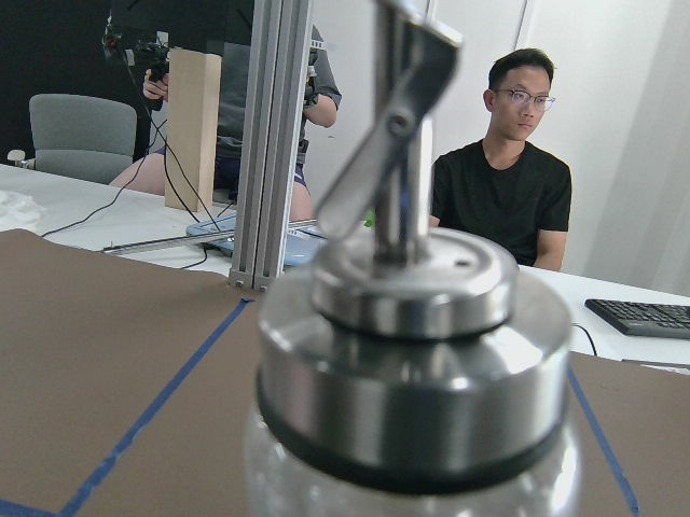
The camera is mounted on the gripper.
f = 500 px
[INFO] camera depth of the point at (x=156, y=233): 1.115 metres
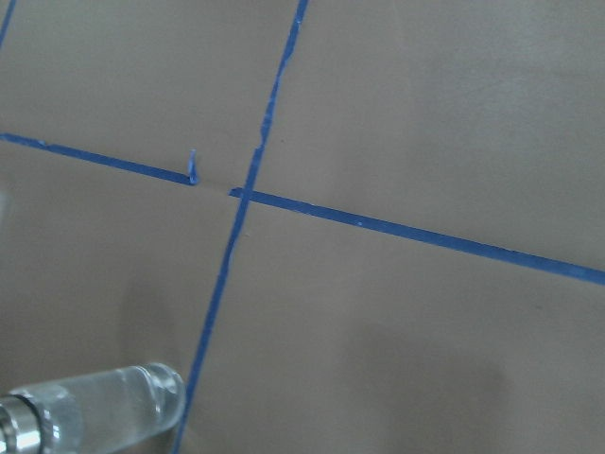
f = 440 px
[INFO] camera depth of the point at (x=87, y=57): 0.507 metres
